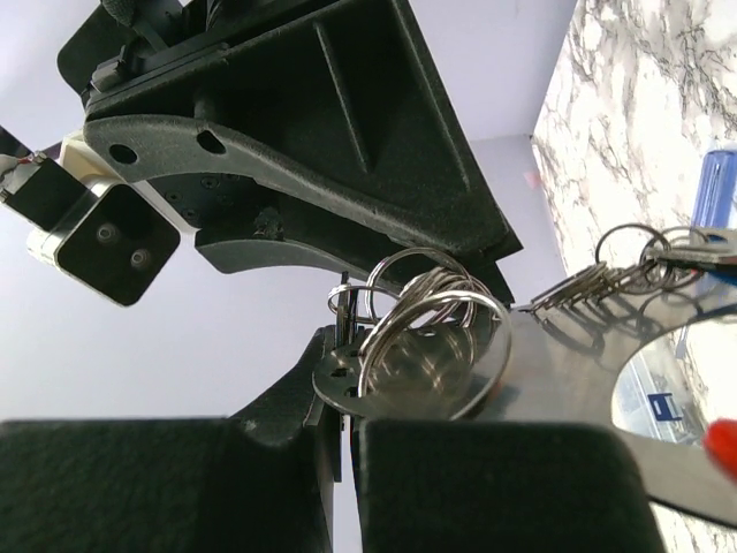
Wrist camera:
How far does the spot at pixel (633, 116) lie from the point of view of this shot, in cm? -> 50.7 centimetres
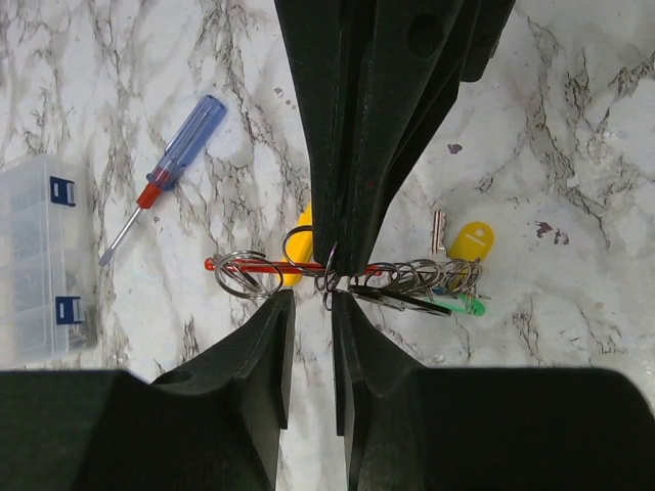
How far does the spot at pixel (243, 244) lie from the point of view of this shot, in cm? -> 34.1 centimetres
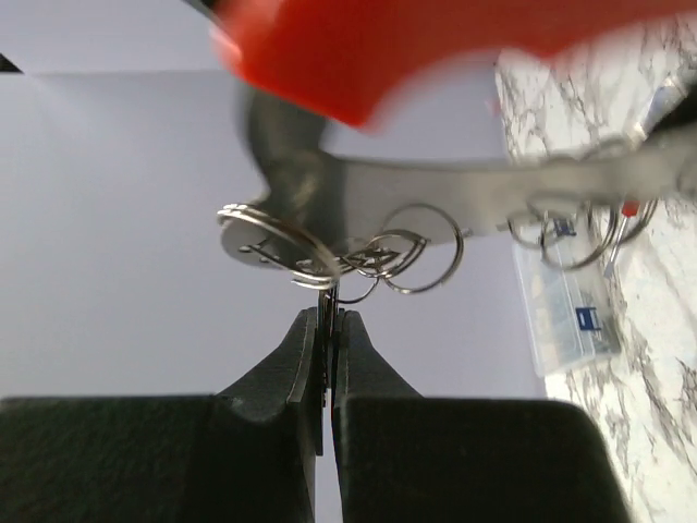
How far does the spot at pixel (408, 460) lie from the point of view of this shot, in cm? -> 3.1 centimetres
